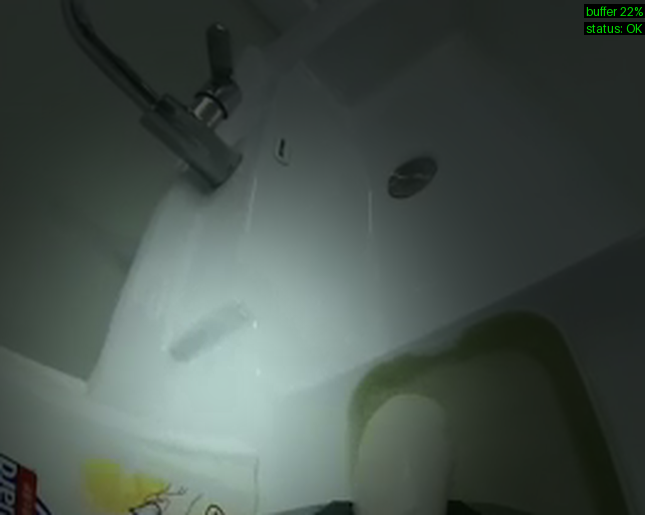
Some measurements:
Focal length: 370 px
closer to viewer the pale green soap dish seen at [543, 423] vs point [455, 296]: The pale green soap dish seen at [543, 423].
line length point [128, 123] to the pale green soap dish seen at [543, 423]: 73.1 centimetres.
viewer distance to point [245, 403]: 19.8 centimetres.
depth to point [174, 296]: 30.9 centimetres.
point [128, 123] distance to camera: 62.7 centimetres.
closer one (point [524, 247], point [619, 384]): Point [619, 384].
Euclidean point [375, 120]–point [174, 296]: 39.9 centimetres.
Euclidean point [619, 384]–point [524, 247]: 20.8 centimetres.
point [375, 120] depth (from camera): 55.7 centimetres.
